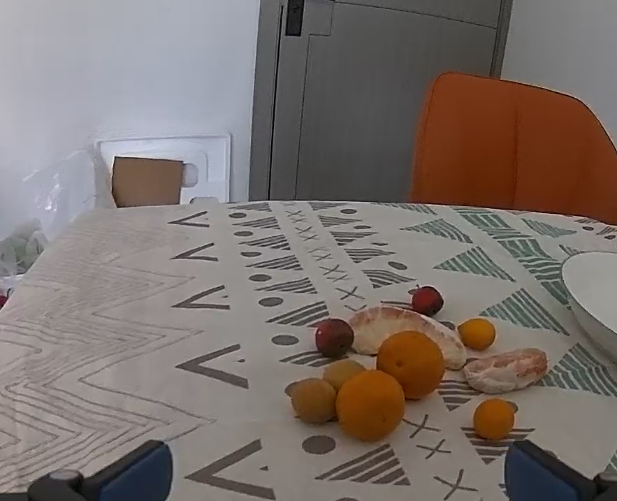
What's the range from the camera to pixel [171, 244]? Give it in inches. 19.1 in
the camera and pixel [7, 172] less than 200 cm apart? yes
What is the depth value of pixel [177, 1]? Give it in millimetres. 1503 mm
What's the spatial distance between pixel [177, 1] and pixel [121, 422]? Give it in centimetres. 156.3 cm
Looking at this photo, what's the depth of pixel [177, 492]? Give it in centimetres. 22.8 cm
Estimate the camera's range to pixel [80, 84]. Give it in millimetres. 1548 mm
